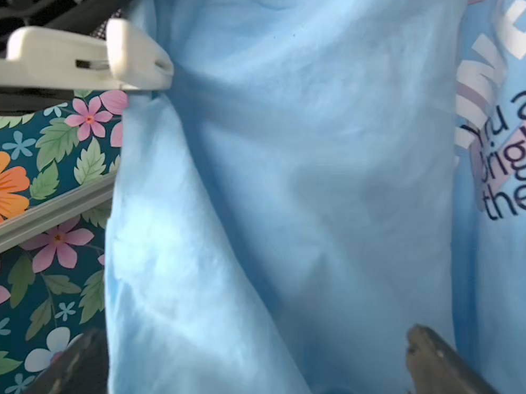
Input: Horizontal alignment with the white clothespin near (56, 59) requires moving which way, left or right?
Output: left
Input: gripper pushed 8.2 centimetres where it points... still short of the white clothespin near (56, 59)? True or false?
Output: false
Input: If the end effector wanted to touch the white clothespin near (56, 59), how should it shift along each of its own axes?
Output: left: 5.5 centimetres, up: 6.3 centimetres and forward: 3.7 centimetres
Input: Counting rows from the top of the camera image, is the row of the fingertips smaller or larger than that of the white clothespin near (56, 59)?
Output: larger
